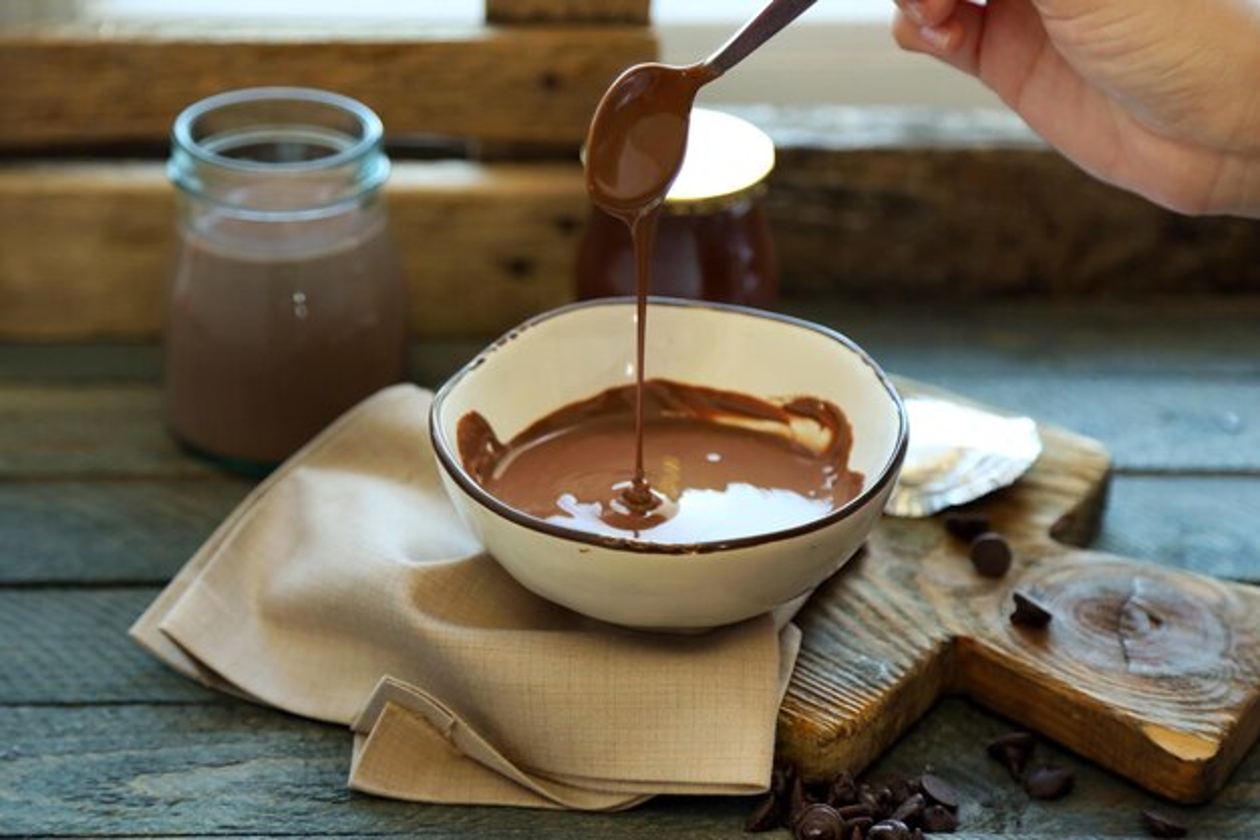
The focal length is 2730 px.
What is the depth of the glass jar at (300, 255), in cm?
87.8
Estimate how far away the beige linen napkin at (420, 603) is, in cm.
75.7
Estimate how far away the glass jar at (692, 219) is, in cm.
86.9
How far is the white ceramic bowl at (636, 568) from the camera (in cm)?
77.5
